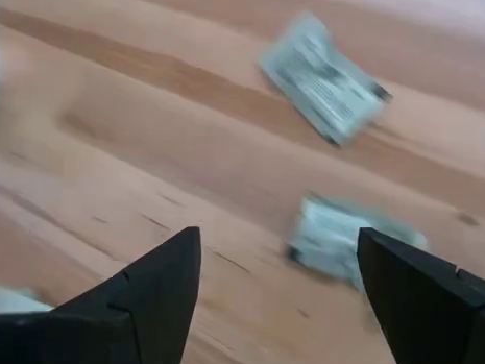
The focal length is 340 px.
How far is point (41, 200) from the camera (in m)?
0.18
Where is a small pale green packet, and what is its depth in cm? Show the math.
Pixel: (335, 94)
Opposite edges: (281, 37), (365, 125)
Apparent size = sqrt((365 - 281)^2 + (125 - 37)^2) = 122 px
True size: about 6.2 cm
Distance from the camera = focal length * true size / apparent size = 340 * 6.2 / 122 = 17.3 cm
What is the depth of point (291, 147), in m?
0.16
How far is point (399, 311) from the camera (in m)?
0.08
